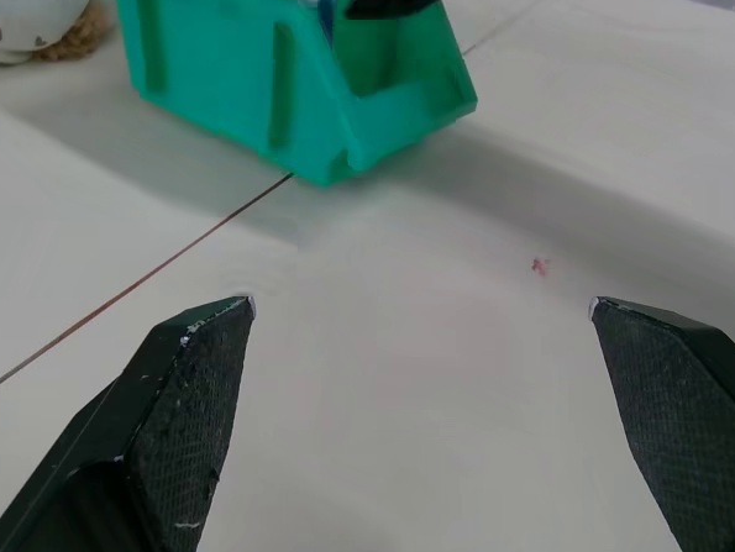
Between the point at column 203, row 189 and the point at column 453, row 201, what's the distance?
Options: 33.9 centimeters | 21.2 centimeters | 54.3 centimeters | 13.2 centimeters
13.2 centimeters
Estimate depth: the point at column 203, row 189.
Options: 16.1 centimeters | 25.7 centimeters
25.7 centimeters
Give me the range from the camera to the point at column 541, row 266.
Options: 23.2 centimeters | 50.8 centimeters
23.2 centimeters
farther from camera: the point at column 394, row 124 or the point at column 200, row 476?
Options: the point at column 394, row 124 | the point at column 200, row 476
the point at column 394, row 124
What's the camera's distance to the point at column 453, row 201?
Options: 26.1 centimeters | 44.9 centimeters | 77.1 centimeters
26.1 centimeters
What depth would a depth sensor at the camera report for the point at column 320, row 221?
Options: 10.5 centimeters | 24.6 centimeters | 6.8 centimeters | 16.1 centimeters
24.6 centimeters
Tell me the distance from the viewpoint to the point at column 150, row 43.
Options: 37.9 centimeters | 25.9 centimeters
25.9 centimeters
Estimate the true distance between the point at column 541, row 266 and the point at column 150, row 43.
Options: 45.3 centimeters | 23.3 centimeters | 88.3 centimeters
23.3 centimeters
